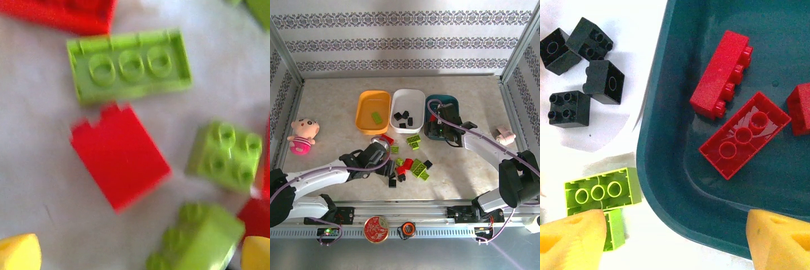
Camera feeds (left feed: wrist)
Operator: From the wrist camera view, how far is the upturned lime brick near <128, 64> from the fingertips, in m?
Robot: 0.096 m.
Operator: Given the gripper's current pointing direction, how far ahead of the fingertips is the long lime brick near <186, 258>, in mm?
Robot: 16 mm.
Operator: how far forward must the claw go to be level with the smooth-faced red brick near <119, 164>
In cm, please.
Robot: 3.4 cm.
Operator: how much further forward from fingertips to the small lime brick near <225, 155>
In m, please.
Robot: 0.055 m.
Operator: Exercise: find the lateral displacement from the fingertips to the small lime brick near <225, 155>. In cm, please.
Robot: Right: 4.4 cm.
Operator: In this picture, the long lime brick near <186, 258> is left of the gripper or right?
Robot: Right.
